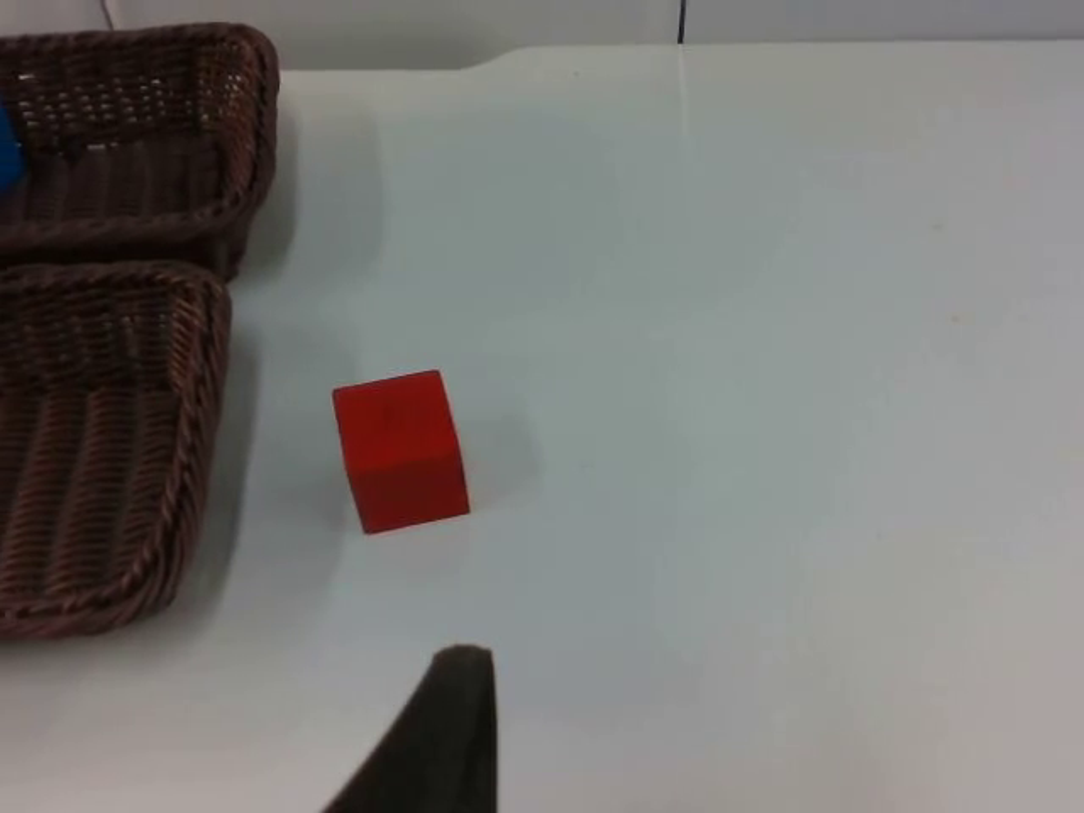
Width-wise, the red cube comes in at 49 mm.
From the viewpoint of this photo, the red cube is 434 mm away.
